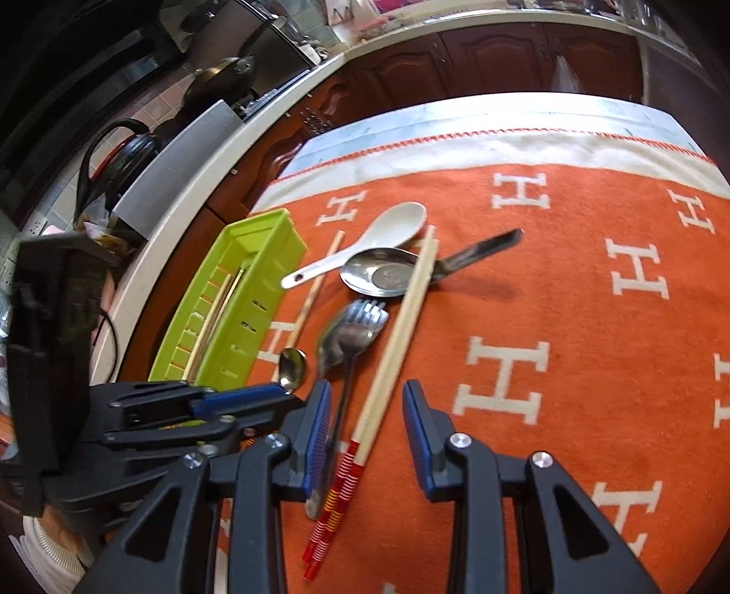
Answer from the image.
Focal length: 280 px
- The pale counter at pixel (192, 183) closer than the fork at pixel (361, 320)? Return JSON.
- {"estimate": false}
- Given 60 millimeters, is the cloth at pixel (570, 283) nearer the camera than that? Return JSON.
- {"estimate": false}
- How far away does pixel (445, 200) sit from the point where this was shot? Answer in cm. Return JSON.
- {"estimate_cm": 20.9}
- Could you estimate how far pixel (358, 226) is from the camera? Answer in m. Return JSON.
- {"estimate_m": 0.243}
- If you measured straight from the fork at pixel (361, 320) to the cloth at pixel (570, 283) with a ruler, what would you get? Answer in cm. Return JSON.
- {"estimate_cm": 13.2}
